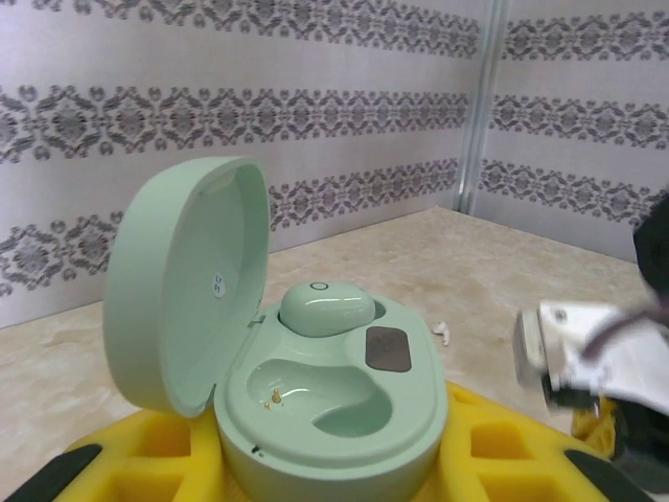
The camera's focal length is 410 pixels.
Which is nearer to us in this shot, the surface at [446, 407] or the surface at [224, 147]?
the surface at [446, 407]
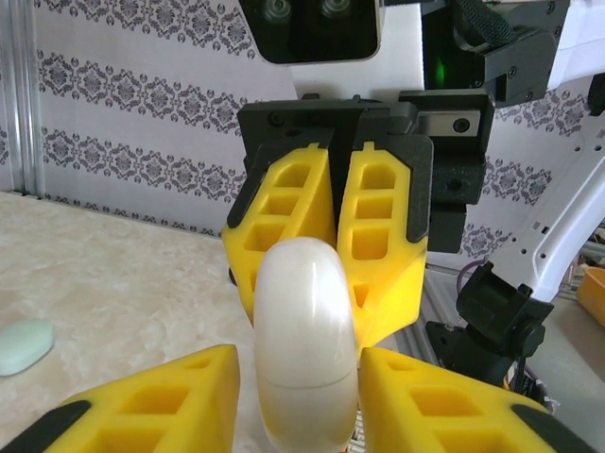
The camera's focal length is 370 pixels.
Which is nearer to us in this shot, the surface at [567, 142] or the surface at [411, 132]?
the surface at [411, 132]
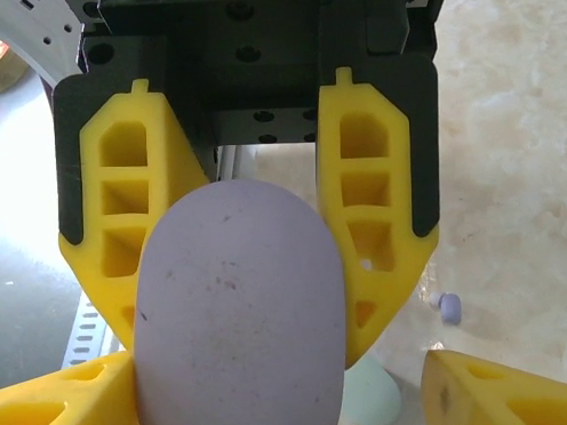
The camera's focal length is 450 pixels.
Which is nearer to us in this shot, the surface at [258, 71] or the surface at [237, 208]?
the surface at [237, 208]
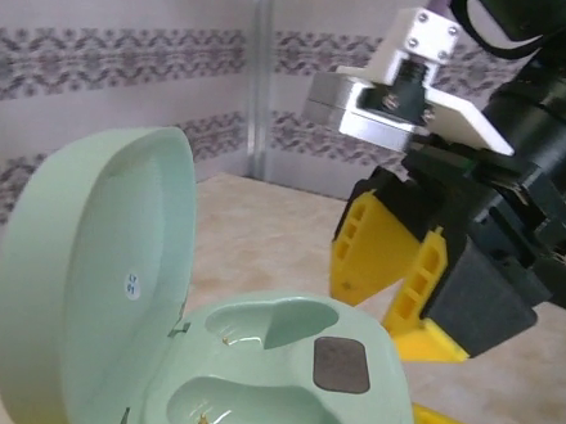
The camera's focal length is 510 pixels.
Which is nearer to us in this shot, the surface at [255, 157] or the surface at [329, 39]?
the surface at [329, 39]
